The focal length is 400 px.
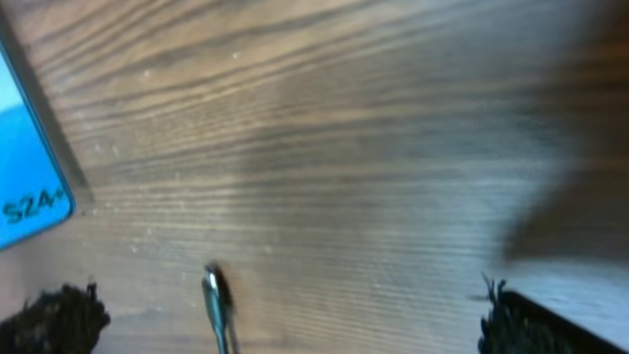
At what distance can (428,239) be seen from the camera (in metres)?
0.122

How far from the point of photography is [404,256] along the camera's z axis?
0.426 ft

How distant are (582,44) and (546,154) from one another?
0.025 metres

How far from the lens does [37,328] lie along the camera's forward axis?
71mm

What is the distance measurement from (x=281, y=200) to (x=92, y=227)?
14.3 centimetres

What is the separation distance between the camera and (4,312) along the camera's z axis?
1.481ft

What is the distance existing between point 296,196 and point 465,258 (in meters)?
0.056

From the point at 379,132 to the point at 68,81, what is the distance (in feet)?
0.453

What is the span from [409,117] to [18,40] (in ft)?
0.571

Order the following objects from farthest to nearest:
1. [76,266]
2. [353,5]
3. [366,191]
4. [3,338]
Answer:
[76,266]
[366,191]
[353,5]
[3,338]

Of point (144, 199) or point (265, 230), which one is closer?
point (265, 230)

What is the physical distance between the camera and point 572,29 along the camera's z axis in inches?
3.16

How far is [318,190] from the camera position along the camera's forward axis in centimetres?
13.3

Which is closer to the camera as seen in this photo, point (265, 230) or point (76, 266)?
point (265, 230)

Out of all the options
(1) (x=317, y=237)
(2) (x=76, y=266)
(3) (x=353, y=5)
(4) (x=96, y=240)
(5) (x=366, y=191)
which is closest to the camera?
(3) (x=353, y=5)

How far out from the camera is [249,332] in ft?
0.655

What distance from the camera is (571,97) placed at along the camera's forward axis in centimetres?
8.6

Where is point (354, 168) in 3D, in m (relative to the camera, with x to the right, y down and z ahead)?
(0.012, -0.003, 0.122)

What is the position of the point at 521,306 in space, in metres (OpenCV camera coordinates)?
(0.043, 0.027, 0.086)

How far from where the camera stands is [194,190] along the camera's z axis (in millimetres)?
164

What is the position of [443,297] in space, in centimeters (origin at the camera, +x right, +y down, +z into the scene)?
(4.1, 3.8, 13.1)

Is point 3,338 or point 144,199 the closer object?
point 3,338

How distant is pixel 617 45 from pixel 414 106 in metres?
0.042
